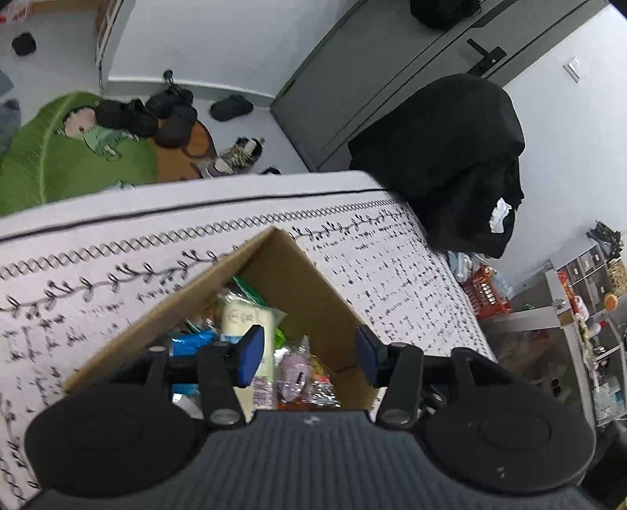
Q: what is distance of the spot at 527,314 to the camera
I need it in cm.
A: Somewhere near 59.9 cm.
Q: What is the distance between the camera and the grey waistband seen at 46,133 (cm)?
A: There isn't a grey waistband in this view.
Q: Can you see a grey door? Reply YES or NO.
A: YES
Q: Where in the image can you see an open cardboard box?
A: 301,275
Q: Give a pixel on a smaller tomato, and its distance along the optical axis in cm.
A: This image doesn't seem to have a smaller tomato in it.
